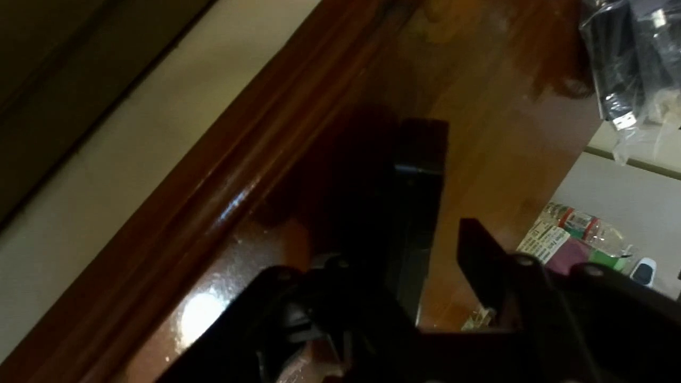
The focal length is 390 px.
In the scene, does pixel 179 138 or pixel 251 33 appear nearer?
pixel 179 138

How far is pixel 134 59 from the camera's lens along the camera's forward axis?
442 millimetres

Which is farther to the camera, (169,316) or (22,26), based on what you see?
(22,26)

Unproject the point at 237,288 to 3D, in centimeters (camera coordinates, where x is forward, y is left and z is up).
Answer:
(15.1, 4.1, -3.7)

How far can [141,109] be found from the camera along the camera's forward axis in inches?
16.91

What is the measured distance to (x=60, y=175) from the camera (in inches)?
16.82

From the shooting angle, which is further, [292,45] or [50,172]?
[50,172]

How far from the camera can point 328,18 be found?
156 millimetres

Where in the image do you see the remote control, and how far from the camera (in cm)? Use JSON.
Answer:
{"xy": [420, 206], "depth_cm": 14.2}

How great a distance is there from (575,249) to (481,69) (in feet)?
1.142

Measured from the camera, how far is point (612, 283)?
0.111m

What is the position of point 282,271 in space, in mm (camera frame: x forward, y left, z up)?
(118, 18, -24)

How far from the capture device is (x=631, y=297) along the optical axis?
10.5cm

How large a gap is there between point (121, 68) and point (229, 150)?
0.377 m

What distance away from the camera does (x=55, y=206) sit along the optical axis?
15.67 inches

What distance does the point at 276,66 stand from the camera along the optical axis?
0.511 feet

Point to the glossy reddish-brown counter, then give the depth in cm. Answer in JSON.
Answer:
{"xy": [495, 143], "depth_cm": 24.2}

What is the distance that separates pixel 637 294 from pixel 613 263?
1.384 feet

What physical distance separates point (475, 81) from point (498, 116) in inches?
1.57
